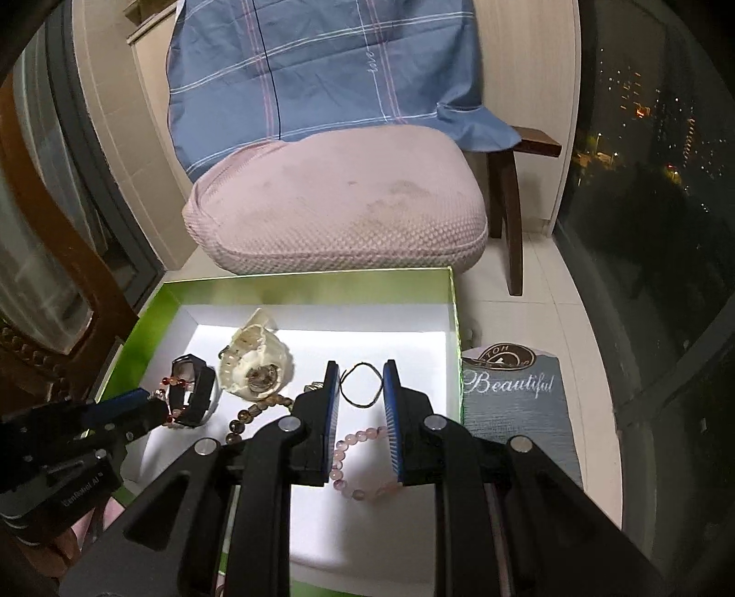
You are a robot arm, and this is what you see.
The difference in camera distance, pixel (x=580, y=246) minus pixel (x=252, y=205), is 45.9 centimeters.
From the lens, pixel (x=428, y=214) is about 22.8 centimeters away.
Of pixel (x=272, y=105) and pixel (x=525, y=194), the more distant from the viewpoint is pixel (x=525, y=194).
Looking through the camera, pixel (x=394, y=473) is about 16.1 centimeters away.
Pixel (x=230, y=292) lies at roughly 23.0 centimeters from the camera.
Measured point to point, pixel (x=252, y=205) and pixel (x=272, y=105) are 58.5 centimeters apart.
